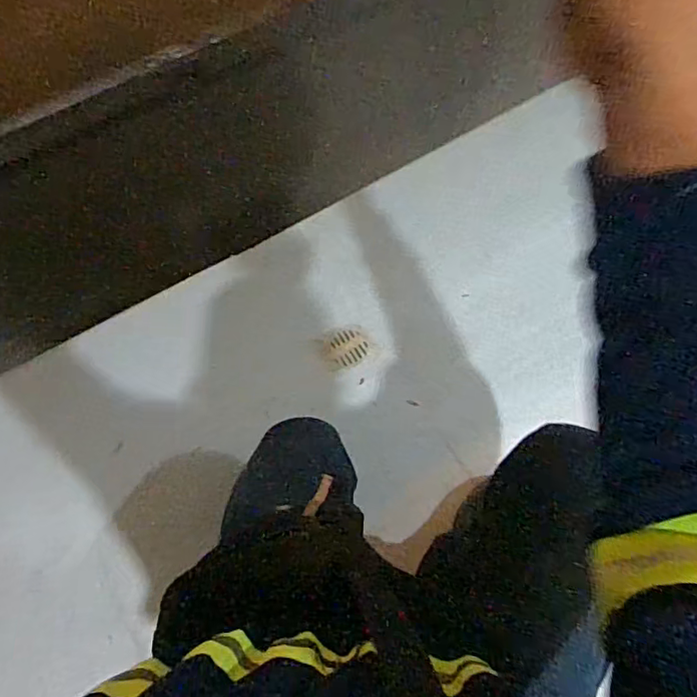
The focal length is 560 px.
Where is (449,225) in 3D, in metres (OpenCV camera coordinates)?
(0.192, -0.234, 1.072)

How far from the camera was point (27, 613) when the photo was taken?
890 mm

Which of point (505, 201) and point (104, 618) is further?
point (505, 201)

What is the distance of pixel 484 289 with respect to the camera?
104.5 cm

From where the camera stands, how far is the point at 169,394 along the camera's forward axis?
99.0 centimetres

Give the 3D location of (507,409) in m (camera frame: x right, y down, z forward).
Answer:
(0.277, 0.106, 0.980)

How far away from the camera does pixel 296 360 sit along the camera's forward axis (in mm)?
1029

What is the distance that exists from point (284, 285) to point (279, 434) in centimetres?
35.9

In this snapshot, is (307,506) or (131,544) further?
(131,544)

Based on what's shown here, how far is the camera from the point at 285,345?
3.388 ft

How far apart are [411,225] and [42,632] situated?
3.087 ft

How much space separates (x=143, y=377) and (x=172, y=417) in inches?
3.39

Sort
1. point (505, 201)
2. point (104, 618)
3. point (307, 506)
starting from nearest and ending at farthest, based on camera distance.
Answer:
point (307, 506), point (104, 618), point (505, 201)

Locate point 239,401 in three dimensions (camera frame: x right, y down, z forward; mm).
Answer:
(-194, 94, 1004)

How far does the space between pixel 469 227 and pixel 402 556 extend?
59.7 cm

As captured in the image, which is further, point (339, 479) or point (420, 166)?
point (420, 166)

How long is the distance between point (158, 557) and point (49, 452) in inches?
10.06

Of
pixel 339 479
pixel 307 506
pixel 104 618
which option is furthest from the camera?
pixel 104 618

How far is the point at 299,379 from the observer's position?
102.2 cm

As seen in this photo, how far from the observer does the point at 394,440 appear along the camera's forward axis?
0.996 metres

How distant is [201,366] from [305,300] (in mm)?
224

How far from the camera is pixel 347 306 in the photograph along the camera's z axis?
1065 millimetres

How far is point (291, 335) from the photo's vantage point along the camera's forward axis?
1037mm
